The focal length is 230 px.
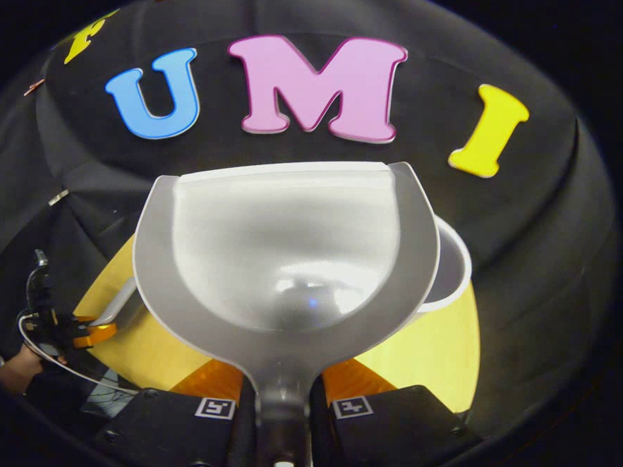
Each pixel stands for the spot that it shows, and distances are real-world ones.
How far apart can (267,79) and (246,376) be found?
44.0cm

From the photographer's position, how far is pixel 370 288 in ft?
0.49

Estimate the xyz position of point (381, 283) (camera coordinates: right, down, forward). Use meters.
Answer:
(0.050, 0.039, 0.150)

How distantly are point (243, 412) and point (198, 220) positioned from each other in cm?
14.7

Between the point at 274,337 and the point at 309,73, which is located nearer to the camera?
the point at 274,337

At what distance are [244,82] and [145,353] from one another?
606 millimetres

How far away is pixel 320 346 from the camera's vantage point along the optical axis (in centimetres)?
11.8

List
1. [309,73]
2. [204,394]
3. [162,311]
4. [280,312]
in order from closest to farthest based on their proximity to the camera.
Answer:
[204,394], [162,311], [280,312], [309,73]

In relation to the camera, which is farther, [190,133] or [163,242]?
[190,133]

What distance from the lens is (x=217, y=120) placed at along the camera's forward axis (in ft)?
1.26

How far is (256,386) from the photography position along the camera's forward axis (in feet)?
0.26

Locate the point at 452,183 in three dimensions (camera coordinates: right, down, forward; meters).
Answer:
(0.313, -0.124, 0.414)

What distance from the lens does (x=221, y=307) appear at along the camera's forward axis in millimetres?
138

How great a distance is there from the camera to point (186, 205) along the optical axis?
0.16 metres

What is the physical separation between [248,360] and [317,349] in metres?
0.04

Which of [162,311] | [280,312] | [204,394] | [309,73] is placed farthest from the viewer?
[309,73]

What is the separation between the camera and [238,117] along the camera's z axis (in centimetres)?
37.8

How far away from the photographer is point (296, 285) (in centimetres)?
15.1

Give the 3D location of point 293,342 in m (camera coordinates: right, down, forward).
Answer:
(-0.009, 0.076, 0.124)

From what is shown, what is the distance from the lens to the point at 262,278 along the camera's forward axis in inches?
5.96

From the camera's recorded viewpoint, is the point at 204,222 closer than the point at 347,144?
Yes

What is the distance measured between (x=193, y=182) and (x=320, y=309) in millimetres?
145

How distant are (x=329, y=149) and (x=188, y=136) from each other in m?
0.32
